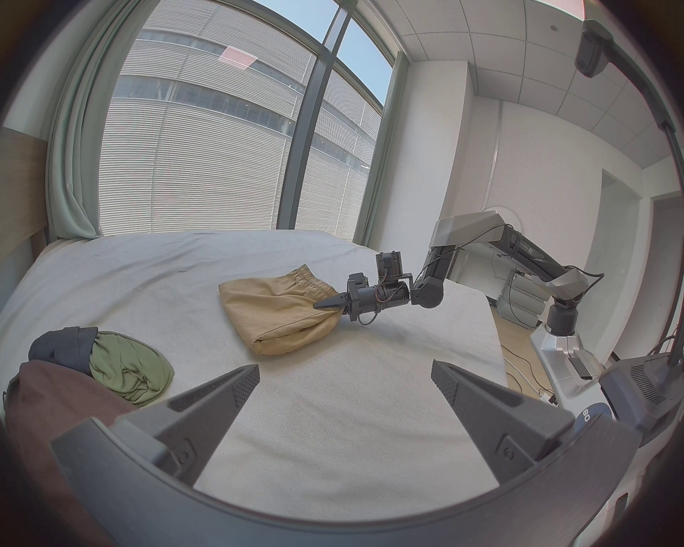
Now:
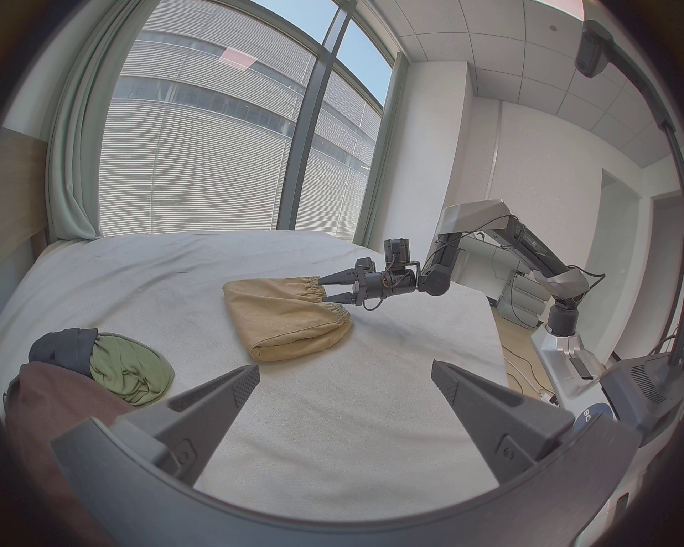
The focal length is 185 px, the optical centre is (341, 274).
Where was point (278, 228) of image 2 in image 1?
[278, 226]
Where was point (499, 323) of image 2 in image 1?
[499, 323]
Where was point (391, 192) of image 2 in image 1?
[391, 191]
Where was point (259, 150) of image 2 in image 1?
[259, 149]
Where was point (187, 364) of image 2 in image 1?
[186, 362]
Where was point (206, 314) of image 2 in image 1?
[206, 312]
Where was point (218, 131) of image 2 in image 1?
[218, 130]
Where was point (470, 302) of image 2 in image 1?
[470, 301]
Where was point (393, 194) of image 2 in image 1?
[393, 194]
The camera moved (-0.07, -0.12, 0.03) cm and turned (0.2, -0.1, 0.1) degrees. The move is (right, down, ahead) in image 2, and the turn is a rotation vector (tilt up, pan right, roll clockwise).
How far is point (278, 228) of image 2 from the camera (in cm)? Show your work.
In image 1: (278, 226)
Lens distortion: small
Without the rotation = (278, 226) rotated by (-0.2, 0.1, -0.1) degrees = (278, 227)
Disparity in y = 227 − 228 = -1 px, too small to triangulate
Depth by eye ≈ 152.0 cm
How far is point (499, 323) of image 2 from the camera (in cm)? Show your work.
In image 1: (499, 323)
Lens distortion: too large to triangulate
Depth by eye ≈ 163.2 cm
